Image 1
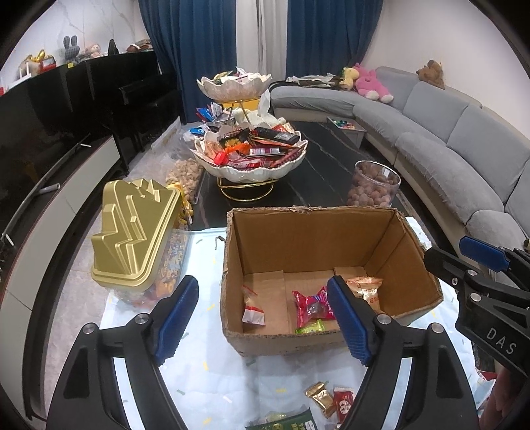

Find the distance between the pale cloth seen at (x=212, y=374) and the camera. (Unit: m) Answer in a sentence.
The pale cloth seen at (x=212, y=374) sits about 0.230 m away.
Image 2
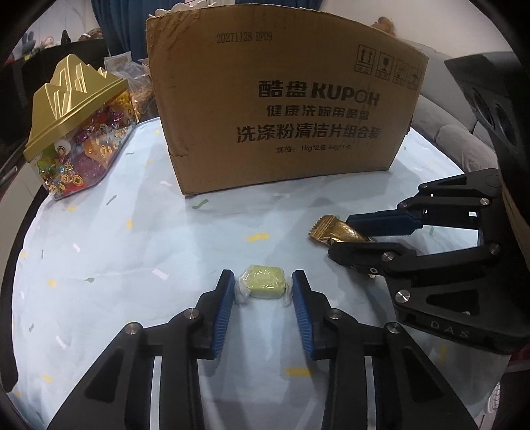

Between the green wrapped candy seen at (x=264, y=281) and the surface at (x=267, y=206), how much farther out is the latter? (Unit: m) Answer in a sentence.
It's 0.052 m farther away.
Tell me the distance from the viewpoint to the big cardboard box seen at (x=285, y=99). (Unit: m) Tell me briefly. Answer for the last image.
Roughly 0.121 m.
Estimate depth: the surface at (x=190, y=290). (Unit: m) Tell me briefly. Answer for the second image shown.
0.121 m from the camera.
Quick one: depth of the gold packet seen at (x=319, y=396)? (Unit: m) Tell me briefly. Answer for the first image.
Around 0.199 m.
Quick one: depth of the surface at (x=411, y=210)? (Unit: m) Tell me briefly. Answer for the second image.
0.108 m.
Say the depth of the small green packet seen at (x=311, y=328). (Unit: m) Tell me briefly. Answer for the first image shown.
Around 0.267 m.
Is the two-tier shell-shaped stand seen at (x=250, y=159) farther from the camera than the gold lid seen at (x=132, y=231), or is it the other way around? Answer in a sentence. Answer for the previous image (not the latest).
The two-tier shell-shaped stand lies farther out.
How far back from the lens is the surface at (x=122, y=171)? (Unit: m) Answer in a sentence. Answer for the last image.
The camera is 0.206 m from the surface at (x=122, y=171).
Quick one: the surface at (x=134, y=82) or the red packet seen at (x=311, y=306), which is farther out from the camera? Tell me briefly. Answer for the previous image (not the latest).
the surface at (x=134, y=82)
